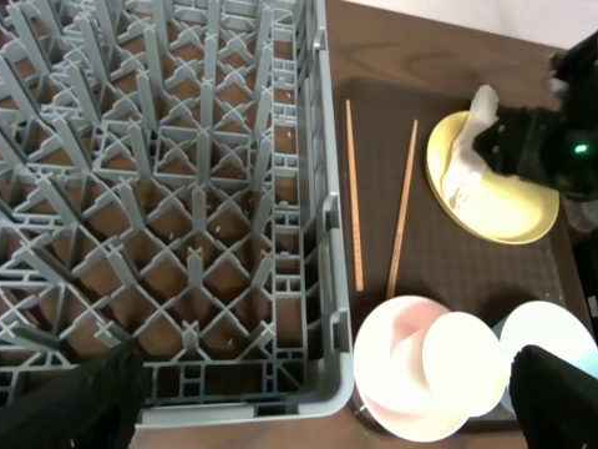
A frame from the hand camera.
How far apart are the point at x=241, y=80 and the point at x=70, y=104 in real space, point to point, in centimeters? Roughly 17.3 cm.
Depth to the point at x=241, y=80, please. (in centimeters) Around 45.6 cm.
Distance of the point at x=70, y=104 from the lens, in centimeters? 41.3 cm or so.
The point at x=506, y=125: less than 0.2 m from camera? no
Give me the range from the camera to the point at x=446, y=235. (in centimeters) It's about 45.5 cm away.
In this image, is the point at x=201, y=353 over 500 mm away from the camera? no
